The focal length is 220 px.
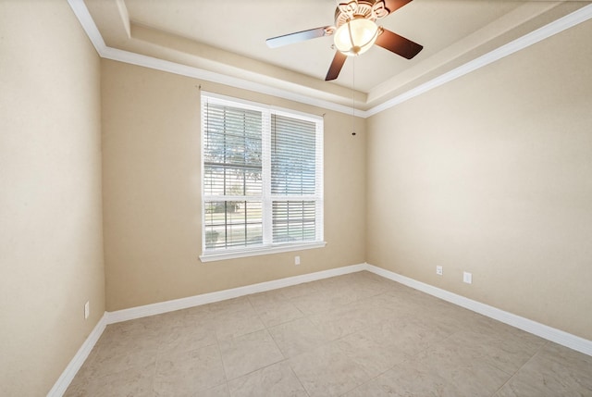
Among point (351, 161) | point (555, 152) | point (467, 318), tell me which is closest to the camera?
point (555, 152)

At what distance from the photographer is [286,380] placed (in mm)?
1588

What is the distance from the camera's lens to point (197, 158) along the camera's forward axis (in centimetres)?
268

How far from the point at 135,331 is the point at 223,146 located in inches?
86.5

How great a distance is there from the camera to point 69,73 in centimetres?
168

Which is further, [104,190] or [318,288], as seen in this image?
[318,288]

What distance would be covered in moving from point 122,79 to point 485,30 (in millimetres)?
3751

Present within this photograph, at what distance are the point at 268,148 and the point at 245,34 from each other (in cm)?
131

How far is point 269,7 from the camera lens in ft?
6.55

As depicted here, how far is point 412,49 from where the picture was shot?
1834 millimetres

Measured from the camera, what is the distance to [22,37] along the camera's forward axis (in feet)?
3.98

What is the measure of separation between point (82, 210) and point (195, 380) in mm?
1655

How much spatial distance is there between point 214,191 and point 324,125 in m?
2.02

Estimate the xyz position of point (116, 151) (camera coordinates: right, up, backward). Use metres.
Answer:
(-1.88, 0.49, -2.30)

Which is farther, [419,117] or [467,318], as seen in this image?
[419,117]

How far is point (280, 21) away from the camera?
2156mm

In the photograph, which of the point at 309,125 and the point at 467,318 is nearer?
the point at 467,318

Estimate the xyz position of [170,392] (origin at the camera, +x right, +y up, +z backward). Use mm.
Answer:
(-847, -1313, -1488)

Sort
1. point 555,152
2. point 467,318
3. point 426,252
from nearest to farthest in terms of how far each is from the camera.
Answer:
1. point 555,152
2. point 467,318
3. point 426,252

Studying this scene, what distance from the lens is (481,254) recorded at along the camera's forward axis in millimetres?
2510

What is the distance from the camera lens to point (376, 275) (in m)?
3.74

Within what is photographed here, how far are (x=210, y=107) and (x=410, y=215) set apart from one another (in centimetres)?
317

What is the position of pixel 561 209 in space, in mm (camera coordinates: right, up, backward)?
(2392, -100, -1980)
